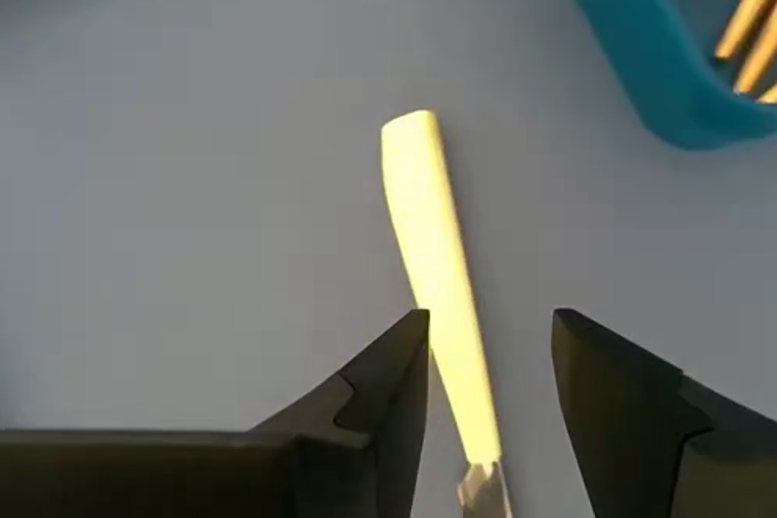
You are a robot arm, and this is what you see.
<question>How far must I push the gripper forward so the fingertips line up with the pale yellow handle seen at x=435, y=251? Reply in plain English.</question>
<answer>The approach depth from the fingertips to the pale yellow handle seen at x=435, y=251 is about 7.6 cm.</answer>
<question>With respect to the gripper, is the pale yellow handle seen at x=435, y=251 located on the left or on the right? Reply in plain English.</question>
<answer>Relative to the gripper, the pale yellow handle seen at x=435, y=251 is on the left.</answer>
